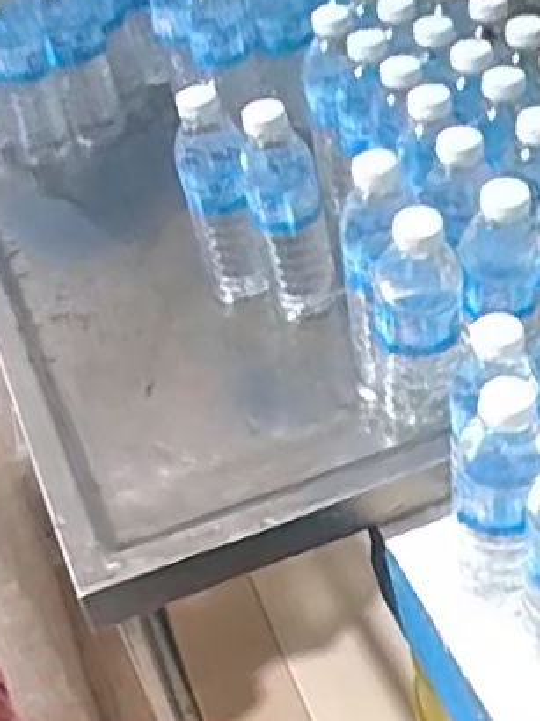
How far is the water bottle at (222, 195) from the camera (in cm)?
87.1
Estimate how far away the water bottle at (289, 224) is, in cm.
83.8
